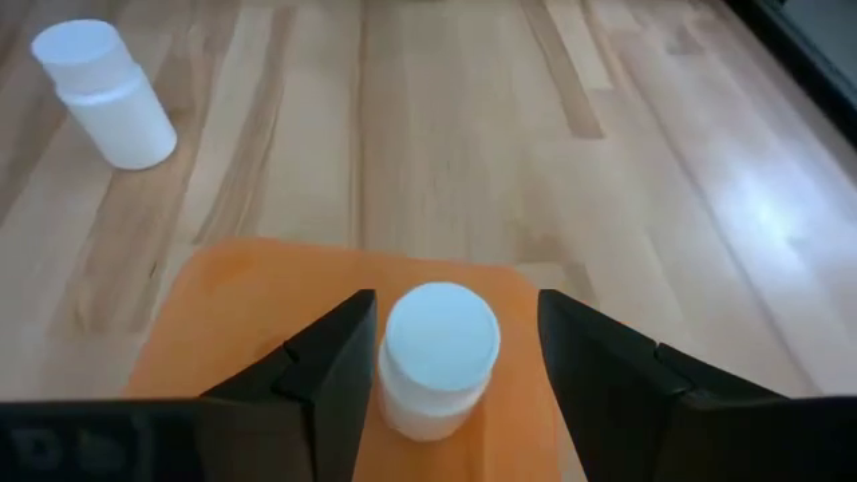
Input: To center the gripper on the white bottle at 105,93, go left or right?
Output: left
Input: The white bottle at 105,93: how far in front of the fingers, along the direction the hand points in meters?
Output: 0.128
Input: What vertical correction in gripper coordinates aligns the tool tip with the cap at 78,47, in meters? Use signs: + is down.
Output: -0.070
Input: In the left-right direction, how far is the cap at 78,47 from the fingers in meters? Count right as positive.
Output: -0.174
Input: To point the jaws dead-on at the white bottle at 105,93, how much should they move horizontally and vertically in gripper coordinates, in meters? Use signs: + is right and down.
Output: (-0.168, -0.050)
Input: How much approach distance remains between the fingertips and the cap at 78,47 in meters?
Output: 0.126
